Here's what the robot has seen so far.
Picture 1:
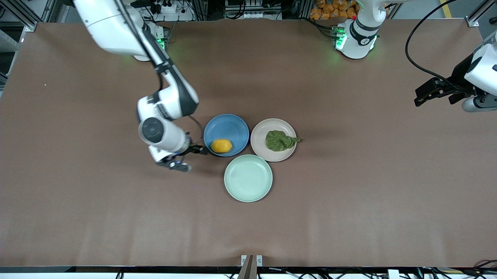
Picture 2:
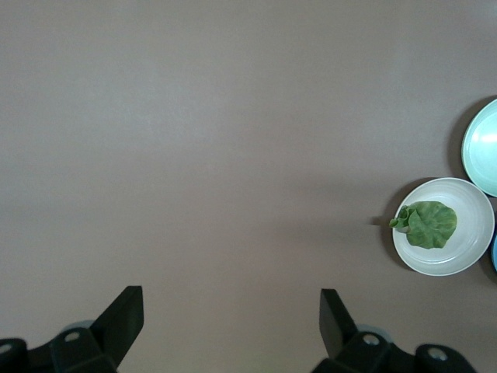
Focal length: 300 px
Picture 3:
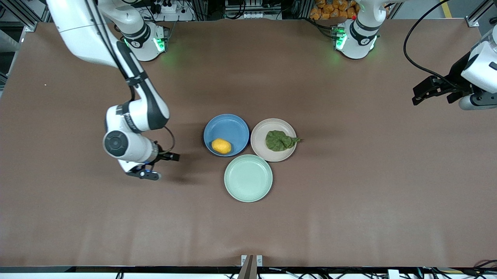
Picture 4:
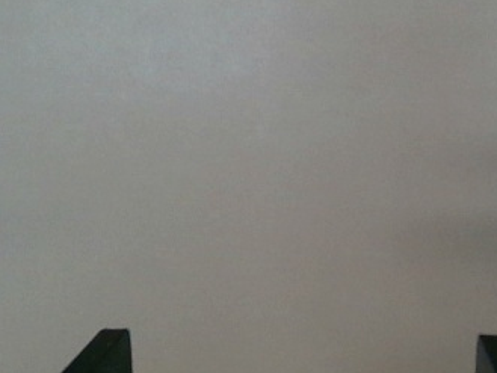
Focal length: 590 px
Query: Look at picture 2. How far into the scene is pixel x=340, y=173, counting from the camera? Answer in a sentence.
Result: Its depth is about 59.0 cm.
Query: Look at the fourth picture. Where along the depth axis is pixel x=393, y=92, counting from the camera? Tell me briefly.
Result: Somewhere near 58.5 cm.
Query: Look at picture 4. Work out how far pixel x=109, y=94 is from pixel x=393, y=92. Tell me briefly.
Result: approx 29.8 cm
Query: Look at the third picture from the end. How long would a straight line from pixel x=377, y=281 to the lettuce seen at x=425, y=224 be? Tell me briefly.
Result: About 15.0 cm apart.
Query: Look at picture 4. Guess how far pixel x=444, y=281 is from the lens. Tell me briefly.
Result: Approximately 61.0 cm.
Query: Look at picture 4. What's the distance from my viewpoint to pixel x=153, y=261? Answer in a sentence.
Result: I'd estimate 66.5 cm.
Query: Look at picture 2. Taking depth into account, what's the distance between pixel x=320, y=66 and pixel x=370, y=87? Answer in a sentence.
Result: It comes to 10.2 cm.
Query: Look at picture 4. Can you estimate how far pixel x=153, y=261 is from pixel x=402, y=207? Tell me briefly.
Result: About 27.5 cm, straight-line.
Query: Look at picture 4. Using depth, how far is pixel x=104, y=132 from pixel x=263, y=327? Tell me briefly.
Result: approx 27.0 cm
